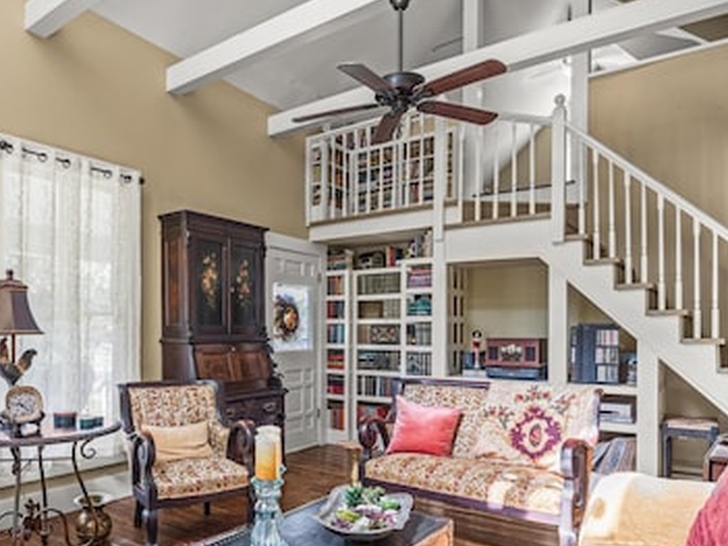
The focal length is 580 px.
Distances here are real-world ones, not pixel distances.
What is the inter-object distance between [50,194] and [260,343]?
2132 millimetres

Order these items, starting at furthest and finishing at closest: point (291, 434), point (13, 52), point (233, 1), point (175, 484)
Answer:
point (291, 434) → point (233, 1) → point (13, 52) → point (175, 484)

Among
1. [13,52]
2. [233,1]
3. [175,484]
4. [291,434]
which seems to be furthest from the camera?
[291,434]

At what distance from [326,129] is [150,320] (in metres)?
2.98

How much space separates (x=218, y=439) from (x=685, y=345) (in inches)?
128

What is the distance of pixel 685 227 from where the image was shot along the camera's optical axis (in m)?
5.61

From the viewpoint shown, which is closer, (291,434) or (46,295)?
(46,295)

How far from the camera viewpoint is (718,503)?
6.71 feet

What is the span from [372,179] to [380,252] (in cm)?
84

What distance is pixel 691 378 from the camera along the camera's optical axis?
4.43m

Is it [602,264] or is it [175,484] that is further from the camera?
[602,264]

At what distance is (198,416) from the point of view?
3632 mm

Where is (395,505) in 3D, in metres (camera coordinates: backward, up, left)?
(-2.23, -0.90, -0.11)

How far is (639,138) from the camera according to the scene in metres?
5.99

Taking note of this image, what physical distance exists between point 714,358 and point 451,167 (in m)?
2.51

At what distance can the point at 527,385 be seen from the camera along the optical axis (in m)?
3.77

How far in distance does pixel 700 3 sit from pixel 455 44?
331 cm

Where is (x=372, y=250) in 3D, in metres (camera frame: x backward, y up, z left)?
(-6.69, 0.23, -0.05)

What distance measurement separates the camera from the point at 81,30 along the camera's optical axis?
3.98 meters

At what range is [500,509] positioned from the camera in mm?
3091

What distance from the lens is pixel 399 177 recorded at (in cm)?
583

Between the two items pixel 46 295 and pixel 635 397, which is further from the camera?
pixel 635 397

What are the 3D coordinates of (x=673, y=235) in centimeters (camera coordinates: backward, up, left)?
(-566, 27, -257)
